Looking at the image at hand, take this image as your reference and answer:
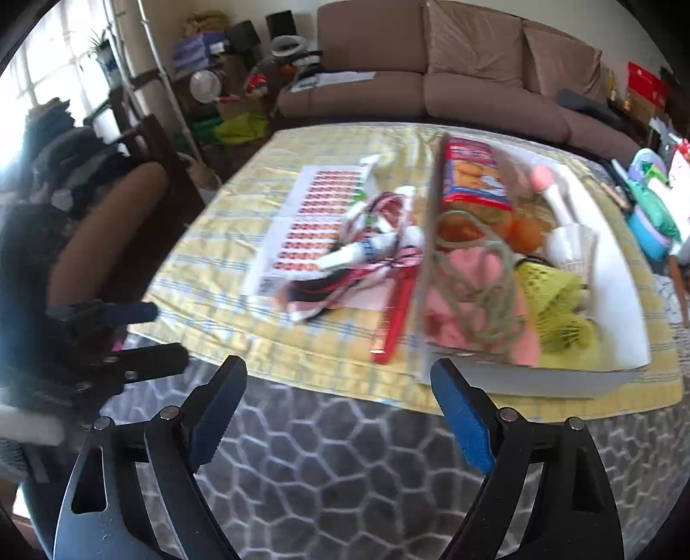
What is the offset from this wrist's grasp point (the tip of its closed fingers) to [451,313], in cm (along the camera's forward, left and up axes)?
(5.1, -8.1, 1.7)

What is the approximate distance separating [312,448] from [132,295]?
75.6 cm

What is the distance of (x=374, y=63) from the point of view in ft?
3.495

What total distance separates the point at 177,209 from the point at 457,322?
3.014 feet

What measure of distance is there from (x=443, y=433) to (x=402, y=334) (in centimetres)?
8.9

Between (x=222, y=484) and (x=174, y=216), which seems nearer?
(x=222, y=484)

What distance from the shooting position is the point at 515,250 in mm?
231

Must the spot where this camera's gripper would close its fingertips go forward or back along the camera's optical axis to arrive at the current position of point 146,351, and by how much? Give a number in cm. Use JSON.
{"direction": "back", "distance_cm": 2.2}

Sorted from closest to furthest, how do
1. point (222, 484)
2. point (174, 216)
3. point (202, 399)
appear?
point (202, 399) < point (222, 484) < point (174, 216)

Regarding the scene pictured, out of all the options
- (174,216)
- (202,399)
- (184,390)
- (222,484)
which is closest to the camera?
(202,399)

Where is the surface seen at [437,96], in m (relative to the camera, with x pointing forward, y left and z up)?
(0.767, -0.375, 0.720)

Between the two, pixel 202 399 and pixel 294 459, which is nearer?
pixel 202 399

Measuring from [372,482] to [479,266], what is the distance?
0.184 meters

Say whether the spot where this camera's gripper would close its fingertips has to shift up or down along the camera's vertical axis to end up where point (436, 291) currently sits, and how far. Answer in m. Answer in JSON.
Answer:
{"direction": "up", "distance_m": 0.032}

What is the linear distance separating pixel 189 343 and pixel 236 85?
1722mm

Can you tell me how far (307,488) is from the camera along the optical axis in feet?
0.504

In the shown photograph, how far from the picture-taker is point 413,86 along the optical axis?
2.679 ft

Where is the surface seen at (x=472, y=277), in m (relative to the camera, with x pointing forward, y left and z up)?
(0.185, -0.102, 0.007)

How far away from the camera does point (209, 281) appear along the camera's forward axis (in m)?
0.290

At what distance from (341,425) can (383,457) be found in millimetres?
41

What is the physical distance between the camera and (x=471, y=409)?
0.072 meters

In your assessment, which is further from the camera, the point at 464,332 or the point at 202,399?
the point at 464,332

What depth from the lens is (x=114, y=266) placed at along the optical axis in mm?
545

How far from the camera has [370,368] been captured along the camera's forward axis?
0.204 metres

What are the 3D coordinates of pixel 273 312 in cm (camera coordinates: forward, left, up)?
(25.0, 6.3, -2.5)

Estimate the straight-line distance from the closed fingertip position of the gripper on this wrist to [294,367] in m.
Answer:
0.099

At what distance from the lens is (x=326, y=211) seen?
0.327m
